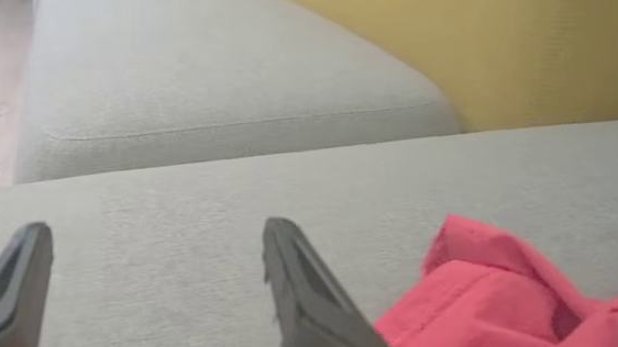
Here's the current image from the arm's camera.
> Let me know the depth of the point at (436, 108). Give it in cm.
Around 76.0 centimeters.
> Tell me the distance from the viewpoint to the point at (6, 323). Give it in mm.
Around 70 millimeters.
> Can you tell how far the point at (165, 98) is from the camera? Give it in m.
Around 0.638 meters.
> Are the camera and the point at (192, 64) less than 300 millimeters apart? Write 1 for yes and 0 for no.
0
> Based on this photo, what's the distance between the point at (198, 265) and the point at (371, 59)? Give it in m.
Around 0.567 meters.
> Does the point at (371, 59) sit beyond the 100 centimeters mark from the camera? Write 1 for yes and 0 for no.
0
